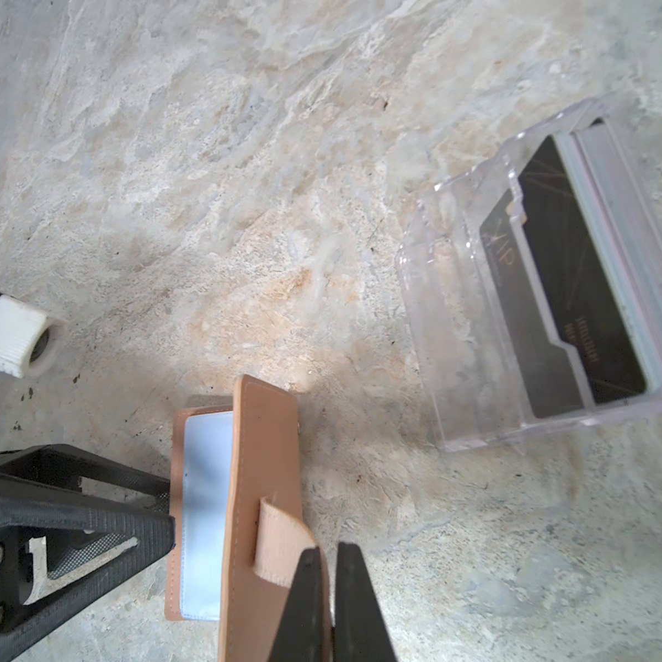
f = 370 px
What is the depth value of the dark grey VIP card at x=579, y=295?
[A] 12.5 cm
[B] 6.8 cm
A
